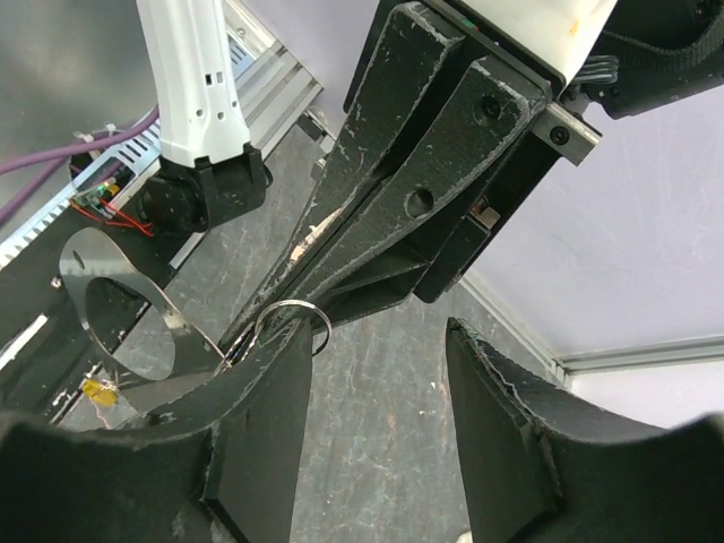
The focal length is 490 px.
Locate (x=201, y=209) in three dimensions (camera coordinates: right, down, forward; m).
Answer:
(-0.138, -0.053, 0.430)

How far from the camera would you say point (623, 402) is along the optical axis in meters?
0.861

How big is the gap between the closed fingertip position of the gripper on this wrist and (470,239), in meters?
0.051

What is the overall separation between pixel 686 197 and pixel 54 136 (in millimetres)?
734

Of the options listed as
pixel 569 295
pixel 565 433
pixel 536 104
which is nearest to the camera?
pixel 565 433

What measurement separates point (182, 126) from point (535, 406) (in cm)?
38.3

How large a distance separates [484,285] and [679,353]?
352 mm

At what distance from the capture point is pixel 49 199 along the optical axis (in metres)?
0.471

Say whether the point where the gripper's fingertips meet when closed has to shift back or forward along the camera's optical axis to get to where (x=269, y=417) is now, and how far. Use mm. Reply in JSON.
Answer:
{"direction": "back", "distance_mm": 57}

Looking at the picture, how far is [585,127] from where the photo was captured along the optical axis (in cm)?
14.1

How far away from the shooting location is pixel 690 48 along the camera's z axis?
0.548ft

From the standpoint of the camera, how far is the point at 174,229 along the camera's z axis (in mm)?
511

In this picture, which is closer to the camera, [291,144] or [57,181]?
[57,181]

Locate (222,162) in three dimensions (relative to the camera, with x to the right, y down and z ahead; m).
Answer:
(-0.118, -0.093, 0.422)

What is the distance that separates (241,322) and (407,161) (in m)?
0.072

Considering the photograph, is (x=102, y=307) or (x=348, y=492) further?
(x=348, y=492)

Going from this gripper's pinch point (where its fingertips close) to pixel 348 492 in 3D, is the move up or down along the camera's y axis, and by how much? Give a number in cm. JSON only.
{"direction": "down", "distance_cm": 25.0}

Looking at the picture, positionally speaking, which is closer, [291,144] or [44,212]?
[44,212]

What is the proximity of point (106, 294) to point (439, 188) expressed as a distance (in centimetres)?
43.5

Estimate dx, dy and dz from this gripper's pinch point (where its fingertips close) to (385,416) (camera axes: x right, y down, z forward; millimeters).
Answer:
(26, 176, 501)

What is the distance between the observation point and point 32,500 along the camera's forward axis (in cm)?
3.7

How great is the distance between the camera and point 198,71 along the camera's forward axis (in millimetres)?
377

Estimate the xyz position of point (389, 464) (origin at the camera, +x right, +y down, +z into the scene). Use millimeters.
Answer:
(37, 251, 634)

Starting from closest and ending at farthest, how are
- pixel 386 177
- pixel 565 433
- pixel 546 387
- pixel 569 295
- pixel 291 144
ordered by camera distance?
pixel 565 433
pixel 546 387
pixel 386 177
pixel 291 144
pixel 569 295

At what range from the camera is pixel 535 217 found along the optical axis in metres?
0.744

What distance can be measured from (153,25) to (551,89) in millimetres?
333

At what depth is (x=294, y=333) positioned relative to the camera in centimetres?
13.0
